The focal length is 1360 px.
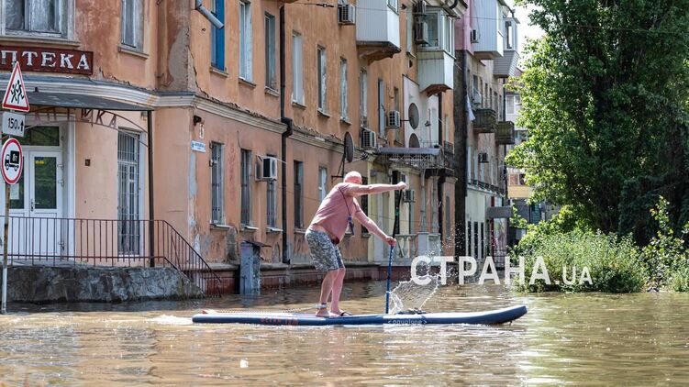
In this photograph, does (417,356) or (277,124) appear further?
(277,124)

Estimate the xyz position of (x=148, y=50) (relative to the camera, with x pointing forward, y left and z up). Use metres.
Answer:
(25.86, 3.73, 2.71)

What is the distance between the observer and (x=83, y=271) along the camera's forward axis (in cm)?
2205

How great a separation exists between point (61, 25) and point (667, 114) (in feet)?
57.7

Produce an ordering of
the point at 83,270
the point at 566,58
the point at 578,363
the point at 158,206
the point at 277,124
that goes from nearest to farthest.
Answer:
the point at 578,363
the point at 83,270
the point at 158,206
the point at 277,124
the point at 566,58

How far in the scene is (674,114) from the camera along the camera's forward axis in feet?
114

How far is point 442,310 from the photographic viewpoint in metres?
19.8

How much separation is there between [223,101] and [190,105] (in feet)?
7.46

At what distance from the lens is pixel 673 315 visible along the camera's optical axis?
1798cm

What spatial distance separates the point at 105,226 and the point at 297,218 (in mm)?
10591

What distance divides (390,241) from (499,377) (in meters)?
6.05

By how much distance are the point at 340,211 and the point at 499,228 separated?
57.8 meters

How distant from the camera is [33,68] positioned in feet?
78.2

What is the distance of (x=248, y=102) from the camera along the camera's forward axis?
30.3m

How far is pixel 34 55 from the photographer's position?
23891 mm

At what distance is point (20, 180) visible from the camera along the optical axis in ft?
79.2

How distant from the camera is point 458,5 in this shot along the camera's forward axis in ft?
194

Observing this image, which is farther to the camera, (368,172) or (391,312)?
(368,172)

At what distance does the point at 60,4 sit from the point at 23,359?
14.6 metres

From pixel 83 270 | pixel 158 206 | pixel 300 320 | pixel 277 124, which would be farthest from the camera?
pixel 277 124

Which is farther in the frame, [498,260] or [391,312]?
[498,260]

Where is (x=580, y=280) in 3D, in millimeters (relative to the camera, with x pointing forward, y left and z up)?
(26109, -4529, -1665)

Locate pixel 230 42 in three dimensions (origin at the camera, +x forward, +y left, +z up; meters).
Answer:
(29.06, 2.43, 3.23)
